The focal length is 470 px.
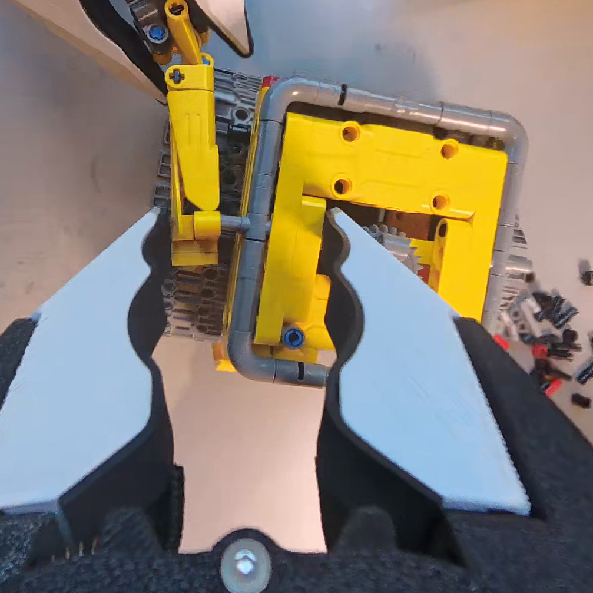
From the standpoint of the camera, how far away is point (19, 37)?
216 millimetres

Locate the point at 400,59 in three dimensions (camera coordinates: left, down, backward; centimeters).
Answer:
(-5.6, -13.2, -25.9)

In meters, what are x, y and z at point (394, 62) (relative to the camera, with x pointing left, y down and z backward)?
(-0.053, -0.131, -0.259)

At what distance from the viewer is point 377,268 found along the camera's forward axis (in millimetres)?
110

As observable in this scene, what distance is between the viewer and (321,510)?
0.28m

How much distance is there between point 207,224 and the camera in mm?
140

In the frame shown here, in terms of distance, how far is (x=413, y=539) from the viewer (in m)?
0.07

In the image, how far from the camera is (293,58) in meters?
0.25

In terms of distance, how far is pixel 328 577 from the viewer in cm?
5.4

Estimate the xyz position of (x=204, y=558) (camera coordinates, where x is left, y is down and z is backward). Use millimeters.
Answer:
(11, 29, -56)

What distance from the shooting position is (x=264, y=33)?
242mm

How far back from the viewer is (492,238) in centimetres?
15.4
